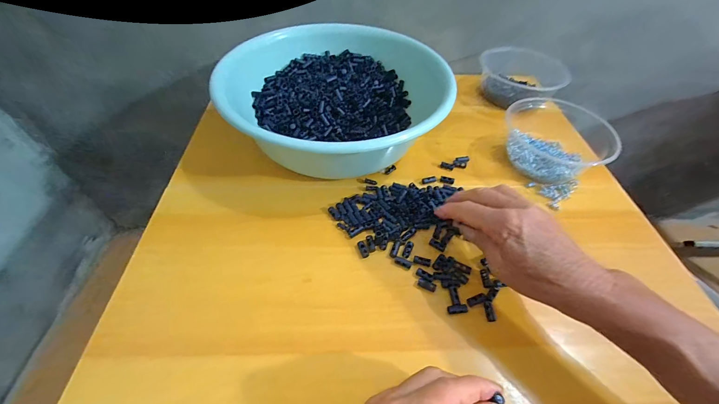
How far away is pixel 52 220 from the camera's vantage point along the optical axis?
28.87 inches

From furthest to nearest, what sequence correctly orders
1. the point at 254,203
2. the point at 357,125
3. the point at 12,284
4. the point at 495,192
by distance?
the point at 12,284
the point at 357,125
the point at 254,203
the point at 495,192

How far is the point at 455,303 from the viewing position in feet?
0.968

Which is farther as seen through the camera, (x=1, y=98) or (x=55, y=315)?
(x=55, y=315)

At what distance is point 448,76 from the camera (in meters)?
0.396

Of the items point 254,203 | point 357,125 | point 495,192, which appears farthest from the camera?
point 357,125

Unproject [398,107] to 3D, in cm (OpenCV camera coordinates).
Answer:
(6.0, -14.7, 47.0)

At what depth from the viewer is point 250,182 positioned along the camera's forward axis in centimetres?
39.7

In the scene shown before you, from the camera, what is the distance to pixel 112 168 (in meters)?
0.820

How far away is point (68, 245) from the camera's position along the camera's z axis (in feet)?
2.538

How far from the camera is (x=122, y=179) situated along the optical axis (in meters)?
0.853

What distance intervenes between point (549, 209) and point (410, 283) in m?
0.213

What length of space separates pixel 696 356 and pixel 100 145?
42.44 inches

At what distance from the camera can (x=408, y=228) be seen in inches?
13.60

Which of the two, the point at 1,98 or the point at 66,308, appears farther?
the point at 66,308

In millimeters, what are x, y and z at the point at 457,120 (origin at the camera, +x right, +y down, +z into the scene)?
(158, -131, 487)

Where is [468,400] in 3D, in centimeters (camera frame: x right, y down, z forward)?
(7.1, 12.8, 19.5)

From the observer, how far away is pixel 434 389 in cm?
19.5

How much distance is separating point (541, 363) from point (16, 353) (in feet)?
3.364

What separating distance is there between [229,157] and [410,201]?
0.257m

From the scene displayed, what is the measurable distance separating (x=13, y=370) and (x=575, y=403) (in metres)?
1.055

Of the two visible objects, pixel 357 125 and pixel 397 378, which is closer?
pixel 397 378

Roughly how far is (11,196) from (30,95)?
21.7cm
